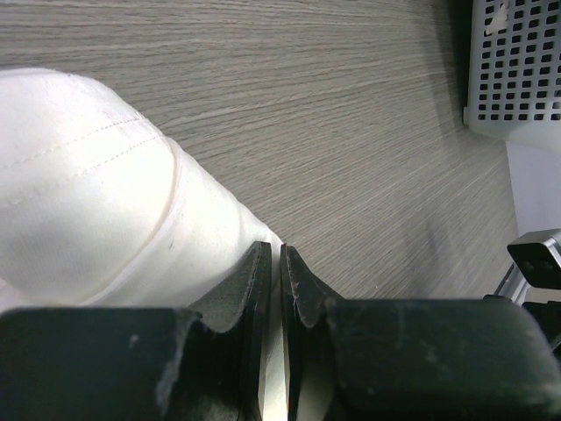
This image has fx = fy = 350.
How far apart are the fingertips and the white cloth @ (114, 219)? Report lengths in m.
I estimate 0.066 meters.

